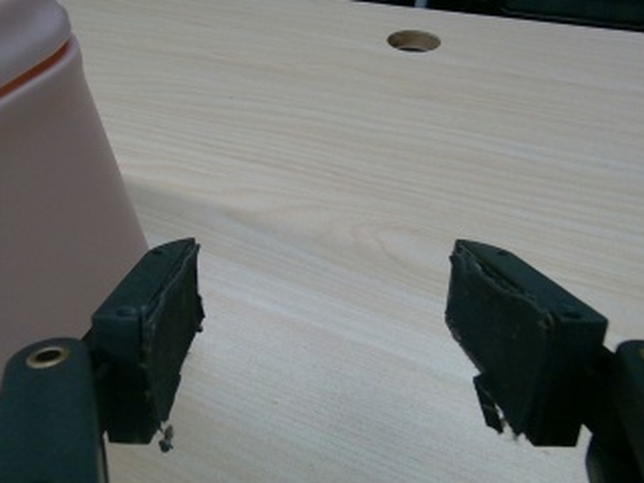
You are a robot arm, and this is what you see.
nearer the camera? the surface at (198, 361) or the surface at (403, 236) the surface at (198, 361)
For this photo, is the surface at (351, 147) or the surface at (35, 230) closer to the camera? the surface at (35, 230)
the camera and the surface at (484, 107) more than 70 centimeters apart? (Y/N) N
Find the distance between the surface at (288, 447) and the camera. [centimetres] 17.1 centimeters
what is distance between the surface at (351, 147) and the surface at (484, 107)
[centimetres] 11.5 centimeters
